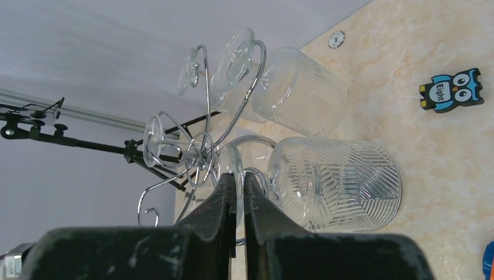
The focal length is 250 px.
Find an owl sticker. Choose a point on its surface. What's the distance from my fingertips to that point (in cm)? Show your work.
Where the fingertips would meet: at (240, 176), depth ~ 14.9 cm
Owl sticker: at (451, 91), depth ~ 35.5 cm
Forward = object depth - fingertip depth = 35.5 - 14.9 = 20.6 cm
Right of the fingertips ~ 29.6 cm
Down from the fingertips ~ -9.2 cm
Straight-line distance = sqrt(forward**2 + right**2 + down**2) = sqrt(20.6**2 + 29.6**2 + (-9.2)**2) = 37.2 cm
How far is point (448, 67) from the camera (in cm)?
38.1
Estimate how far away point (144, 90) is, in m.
0.817
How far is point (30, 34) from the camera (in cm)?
57.6
